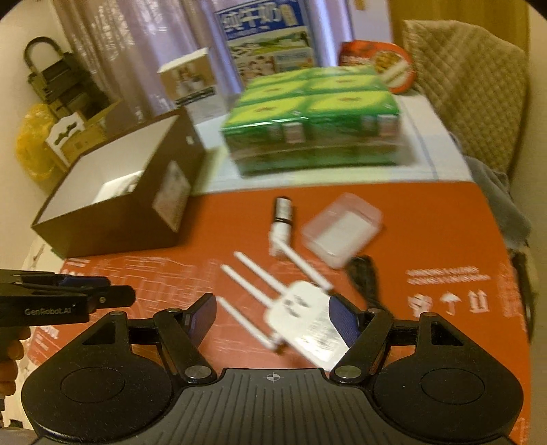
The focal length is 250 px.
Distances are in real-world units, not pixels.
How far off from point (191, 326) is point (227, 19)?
67.6 centimetres

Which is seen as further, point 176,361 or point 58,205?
point 58,205

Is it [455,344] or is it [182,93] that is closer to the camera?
[455,344]

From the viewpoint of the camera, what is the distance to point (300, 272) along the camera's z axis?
0.968ft

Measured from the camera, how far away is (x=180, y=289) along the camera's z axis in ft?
1.055

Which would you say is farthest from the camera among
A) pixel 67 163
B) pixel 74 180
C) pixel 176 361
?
pixel 67 163

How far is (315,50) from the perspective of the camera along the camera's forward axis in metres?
0.490

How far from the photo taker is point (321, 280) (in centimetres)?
25.9

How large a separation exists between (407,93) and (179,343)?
0.669m

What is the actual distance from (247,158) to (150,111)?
68.73 inches

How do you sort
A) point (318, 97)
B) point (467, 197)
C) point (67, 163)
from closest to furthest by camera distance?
point (467, 197), point (318, 97), point (67, 163)

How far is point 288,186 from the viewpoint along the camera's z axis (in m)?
0.392

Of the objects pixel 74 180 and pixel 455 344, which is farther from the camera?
pixel 74 180

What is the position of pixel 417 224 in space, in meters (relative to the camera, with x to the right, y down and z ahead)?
(0.184, -0.016, 0.290)

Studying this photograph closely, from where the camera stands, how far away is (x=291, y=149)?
1.208 ft

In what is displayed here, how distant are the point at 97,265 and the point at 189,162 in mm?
263

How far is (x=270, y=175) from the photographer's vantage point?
41.4cm

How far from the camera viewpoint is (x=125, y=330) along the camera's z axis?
0.070m

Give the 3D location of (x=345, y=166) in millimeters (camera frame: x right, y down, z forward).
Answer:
(112, -109, 381)

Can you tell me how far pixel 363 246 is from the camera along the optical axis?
0.294 meters

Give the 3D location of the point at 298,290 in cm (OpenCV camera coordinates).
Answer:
(2.5, 5.2, 24.4)

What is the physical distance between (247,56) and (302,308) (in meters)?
0.618

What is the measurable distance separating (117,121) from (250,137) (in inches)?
45.79
